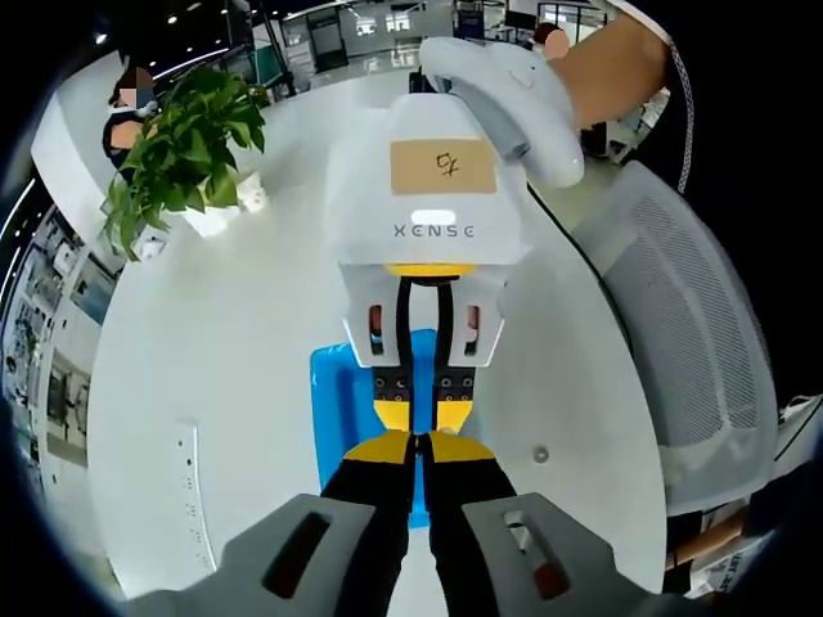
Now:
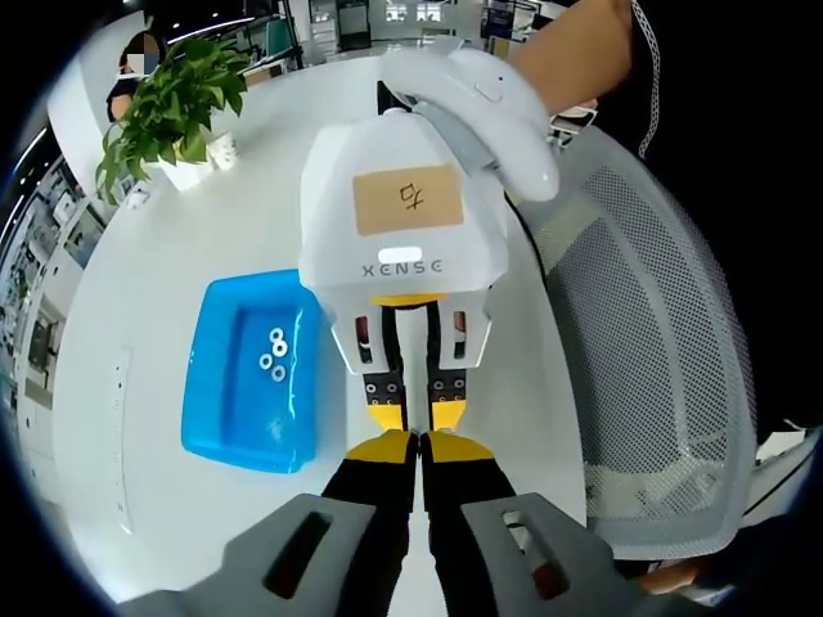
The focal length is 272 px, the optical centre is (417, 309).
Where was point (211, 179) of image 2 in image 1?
[238, 222]
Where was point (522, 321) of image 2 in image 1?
[596, 333]
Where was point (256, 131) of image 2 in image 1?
[275, 166]
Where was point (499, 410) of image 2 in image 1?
[594, 407]
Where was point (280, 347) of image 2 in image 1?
hidden
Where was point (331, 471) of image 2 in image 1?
hidden
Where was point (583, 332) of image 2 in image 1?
[637, 332]
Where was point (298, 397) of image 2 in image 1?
hidden
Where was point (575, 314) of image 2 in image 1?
[628, 318]
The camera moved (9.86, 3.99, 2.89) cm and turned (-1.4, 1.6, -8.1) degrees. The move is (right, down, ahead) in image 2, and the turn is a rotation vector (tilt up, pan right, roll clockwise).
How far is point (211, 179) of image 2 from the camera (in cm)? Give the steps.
Same point in image 1: (238, 222)
Lens distortion: too large to triangulate
Estimated depth ≈ 40.1 cm
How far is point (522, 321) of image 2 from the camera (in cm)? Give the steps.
Same point in image 1: (596, 333)
Lens distortion: too large to triangulate
Estimated depth ≈ 25.4 cm
